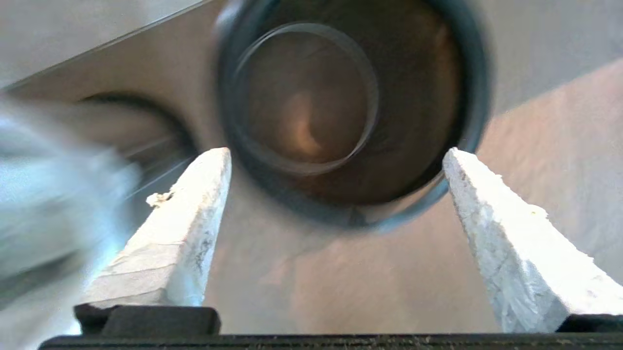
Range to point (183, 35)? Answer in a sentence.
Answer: Point (183, 35) has a depth from the camera of 19.0 inches.
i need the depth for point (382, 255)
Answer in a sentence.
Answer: In camera coordinates, point (382, 255) has a depth of 23.3 inches.
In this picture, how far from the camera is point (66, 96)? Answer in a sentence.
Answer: The range from the camera to point (66, 96) is 18.5 inches.
